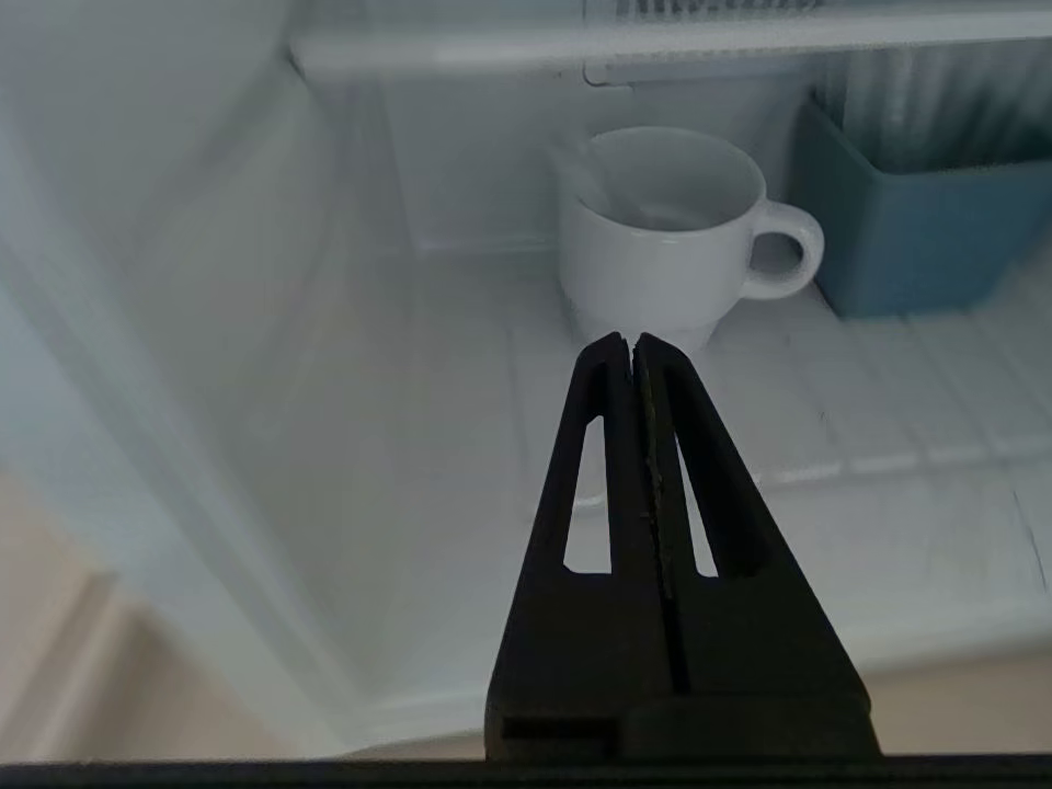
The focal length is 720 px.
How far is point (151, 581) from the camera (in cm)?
14.6
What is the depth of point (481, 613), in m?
0.24
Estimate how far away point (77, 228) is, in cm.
10.4
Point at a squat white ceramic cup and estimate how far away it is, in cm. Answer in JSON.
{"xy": [660, 275], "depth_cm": 26.9}
